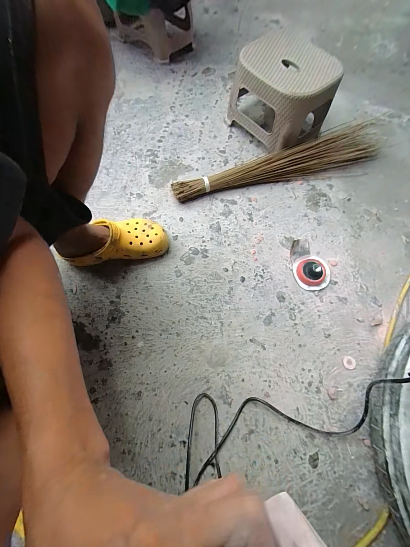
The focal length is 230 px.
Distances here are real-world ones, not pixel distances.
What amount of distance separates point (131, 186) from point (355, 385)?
777 millimetres

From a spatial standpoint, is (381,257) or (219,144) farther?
(219,144)

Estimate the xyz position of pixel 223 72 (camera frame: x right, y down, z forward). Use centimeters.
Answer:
(7.8, -82.8, 94.9)

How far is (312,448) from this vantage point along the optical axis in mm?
467

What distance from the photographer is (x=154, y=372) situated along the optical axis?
0.512 m

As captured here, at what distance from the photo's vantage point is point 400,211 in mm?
675

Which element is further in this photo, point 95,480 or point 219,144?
point 219,144

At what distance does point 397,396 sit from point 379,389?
48 mm

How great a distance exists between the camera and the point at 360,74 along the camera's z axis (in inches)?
36.72

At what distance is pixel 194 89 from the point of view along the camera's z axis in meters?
0.886

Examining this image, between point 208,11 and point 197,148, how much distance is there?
38.35 inches

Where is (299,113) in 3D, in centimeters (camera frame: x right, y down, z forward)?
(25.7, -43.1, 62.1)

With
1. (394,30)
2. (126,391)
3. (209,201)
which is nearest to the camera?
(126,391)

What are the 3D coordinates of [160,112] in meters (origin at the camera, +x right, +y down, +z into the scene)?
(-0.160, -0.576, 0.822)

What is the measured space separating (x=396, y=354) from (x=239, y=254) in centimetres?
39.3

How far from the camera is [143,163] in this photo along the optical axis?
0.730 meters

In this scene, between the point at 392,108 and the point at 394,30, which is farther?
the point at 394,30

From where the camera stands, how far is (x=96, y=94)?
22.9 centimetres

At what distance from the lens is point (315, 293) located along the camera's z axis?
1.902 ft

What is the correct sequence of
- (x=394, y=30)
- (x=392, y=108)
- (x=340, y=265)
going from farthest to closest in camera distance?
(x=394, y=30)
(x=392, y=108)
(x=340, y=265)

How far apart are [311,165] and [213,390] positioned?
2.265 feet

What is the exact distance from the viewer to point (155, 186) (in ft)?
2.293

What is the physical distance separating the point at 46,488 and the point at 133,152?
0.812m
